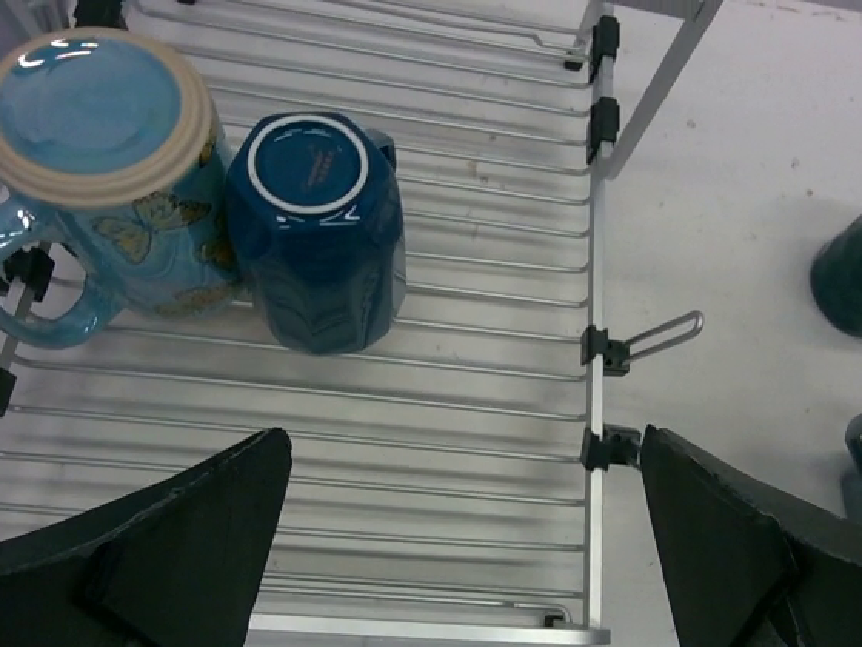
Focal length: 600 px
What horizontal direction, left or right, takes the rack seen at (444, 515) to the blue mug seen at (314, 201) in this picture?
left
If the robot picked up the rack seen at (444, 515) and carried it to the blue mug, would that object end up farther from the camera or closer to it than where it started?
closer
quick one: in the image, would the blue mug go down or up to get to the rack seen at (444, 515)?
down
